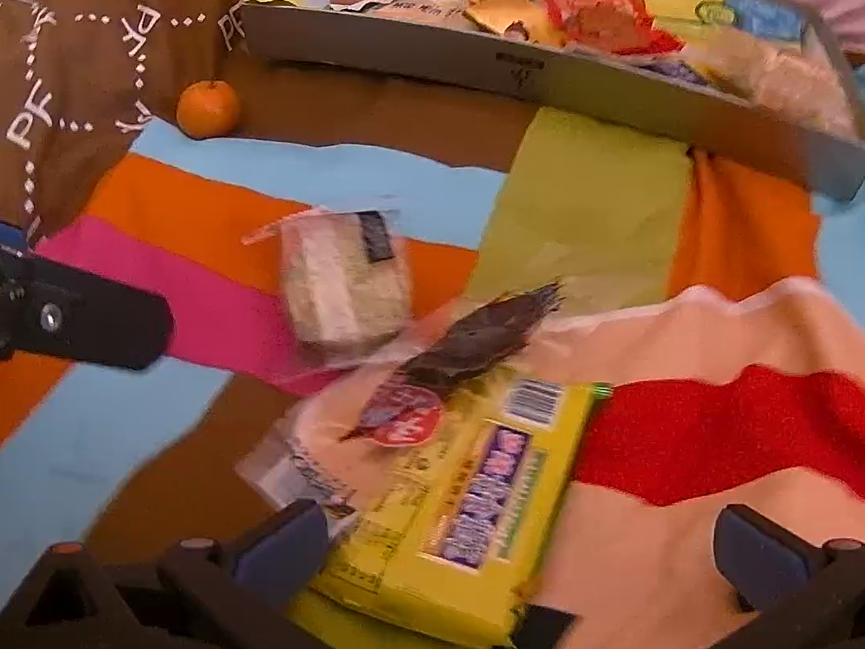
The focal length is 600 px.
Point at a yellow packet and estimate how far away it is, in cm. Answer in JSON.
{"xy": [441, 560], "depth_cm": 14.7}
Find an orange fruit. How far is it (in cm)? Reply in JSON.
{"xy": [207, 105], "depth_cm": 25.7}
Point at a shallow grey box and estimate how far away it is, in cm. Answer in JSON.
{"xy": [599, 88], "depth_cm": 25.9}
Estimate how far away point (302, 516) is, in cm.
11.2
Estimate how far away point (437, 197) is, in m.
0.241
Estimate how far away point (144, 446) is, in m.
0.165
